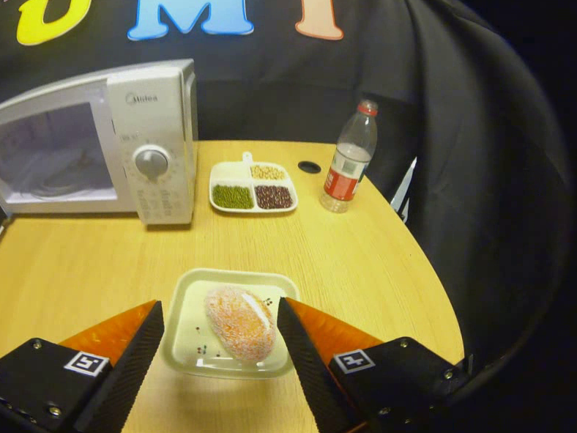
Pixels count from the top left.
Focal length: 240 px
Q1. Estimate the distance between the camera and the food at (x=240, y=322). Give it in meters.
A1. 0.240 meters.

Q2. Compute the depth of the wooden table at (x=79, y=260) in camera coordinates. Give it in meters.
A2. 0.236 meters.

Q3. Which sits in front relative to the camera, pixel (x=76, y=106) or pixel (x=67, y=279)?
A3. Pixel (x=76, y=106).

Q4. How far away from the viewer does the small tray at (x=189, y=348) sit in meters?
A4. 0.214 meters.

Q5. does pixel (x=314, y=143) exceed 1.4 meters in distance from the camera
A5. No.

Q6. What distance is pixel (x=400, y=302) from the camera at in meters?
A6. 0.318 meters.

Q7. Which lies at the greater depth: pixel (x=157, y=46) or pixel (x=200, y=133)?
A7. Pixel (x=200, y=133).

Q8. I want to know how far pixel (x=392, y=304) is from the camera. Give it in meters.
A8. 0.314 meters.

